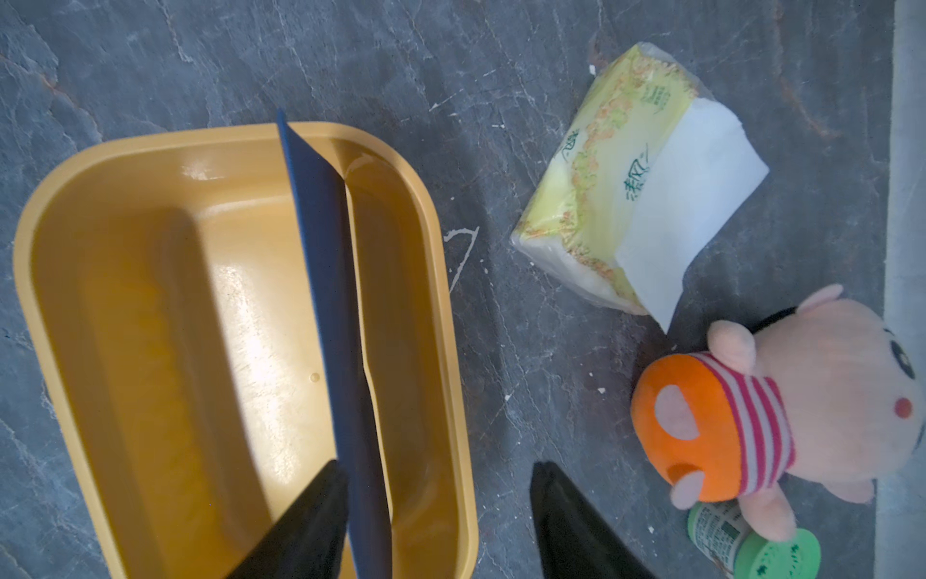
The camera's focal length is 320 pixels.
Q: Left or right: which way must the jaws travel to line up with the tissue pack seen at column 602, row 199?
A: Right.
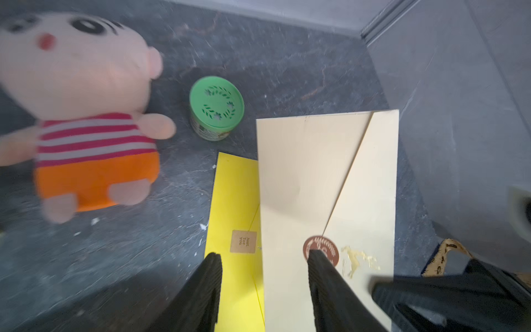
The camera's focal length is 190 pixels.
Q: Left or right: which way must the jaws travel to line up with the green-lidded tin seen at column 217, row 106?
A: Left.
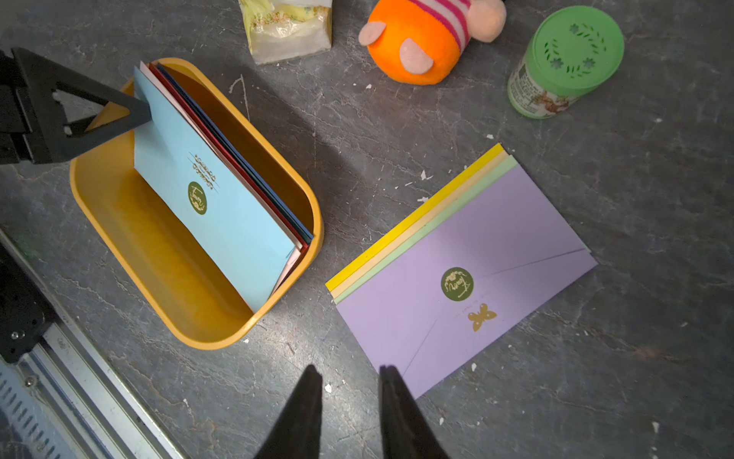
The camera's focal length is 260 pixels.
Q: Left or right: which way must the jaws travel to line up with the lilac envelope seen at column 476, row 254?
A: Right.
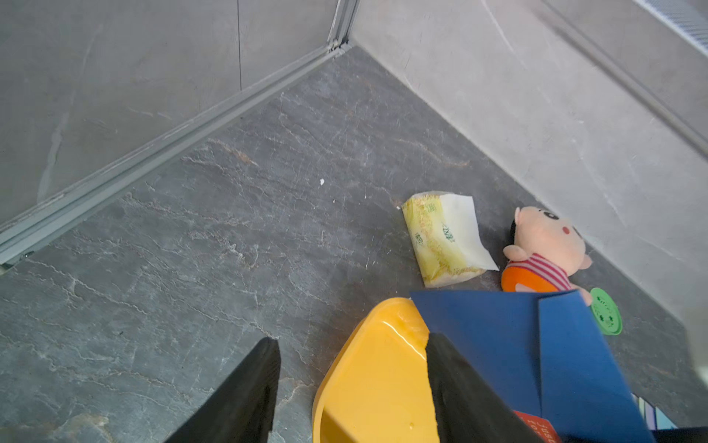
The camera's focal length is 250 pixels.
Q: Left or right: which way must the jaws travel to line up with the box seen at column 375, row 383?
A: Right.
